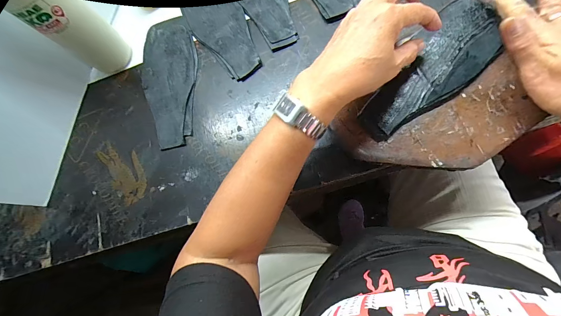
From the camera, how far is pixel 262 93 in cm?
36.9

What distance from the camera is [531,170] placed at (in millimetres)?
783

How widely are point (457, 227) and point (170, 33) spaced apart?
0.509 meters

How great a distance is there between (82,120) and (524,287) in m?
0.553

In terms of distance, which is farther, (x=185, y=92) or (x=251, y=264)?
(x=185, y=92)

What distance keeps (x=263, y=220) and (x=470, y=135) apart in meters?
0.244

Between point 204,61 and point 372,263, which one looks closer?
point 372,263

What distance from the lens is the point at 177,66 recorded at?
0.398 m

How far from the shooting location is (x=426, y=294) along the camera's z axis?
192 millimetres

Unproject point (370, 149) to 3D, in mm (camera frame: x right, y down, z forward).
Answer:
(105, -10, 308)

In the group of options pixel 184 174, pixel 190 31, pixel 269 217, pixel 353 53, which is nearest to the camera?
pixel 353 53

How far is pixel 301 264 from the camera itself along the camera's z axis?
43.0cm

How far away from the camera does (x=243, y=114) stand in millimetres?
366

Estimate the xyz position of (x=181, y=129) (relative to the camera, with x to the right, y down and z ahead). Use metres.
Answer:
(-0.138, -0.039, 0.376)

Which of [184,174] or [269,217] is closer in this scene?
[269,217]

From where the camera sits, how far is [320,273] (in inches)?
14.76

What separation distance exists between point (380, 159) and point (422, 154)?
0.045m

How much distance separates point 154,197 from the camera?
1.204 ft

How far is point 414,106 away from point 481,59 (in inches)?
3.60

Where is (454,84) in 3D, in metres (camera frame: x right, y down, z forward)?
(0.195, -0.082, 0.293)

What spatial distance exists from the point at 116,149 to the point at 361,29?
0.357 m

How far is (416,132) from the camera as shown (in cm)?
29.9

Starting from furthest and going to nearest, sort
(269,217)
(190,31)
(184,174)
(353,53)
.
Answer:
1. (190,31)
2. (184,174)
3. (269,217)
4. (353,53)
